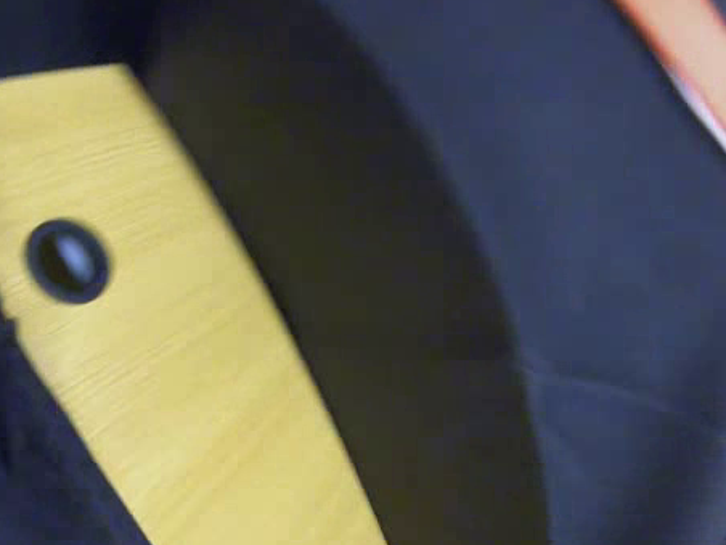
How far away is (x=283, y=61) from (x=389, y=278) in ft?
0.616

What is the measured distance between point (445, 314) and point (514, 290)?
5.6 centimetres

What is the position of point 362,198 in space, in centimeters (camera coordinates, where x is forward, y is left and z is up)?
(35.8, -0.2, 5.8)

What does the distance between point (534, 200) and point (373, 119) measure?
0.112m

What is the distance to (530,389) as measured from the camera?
0.348 meters

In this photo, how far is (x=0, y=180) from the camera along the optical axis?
1.094ft

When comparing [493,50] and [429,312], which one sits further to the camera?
[429,312]

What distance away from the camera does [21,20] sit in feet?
1.169

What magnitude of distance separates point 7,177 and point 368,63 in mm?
293

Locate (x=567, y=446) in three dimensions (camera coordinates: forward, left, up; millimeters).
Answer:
(358, -168, -132)

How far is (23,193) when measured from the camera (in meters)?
0.345

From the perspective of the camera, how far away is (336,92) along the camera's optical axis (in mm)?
327

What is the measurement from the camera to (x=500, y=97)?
0.960 feet

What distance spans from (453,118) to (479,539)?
15.71 inches

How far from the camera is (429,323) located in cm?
37.2

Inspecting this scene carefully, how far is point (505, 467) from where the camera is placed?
38.2cm

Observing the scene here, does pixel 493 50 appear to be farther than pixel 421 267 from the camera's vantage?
No

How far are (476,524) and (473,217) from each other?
31.0 centimetres

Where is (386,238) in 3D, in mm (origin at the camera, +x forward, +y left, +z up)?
(362, -17, 27)

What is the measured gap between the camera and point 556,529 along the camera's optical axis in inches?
14.96

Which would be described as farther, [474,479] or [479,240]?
[474,479]
